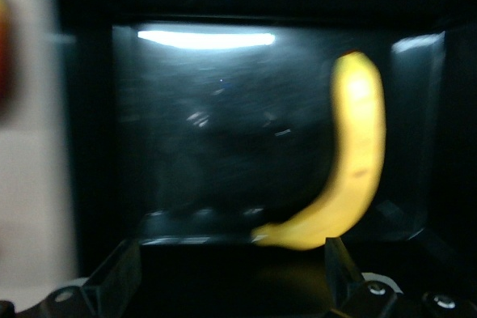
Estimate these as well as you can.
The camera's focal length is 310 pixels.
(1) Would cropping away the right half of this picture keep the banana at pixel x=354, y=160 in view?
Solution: No
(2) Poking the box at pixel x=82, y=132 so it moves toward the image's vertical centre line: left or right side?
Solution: Left
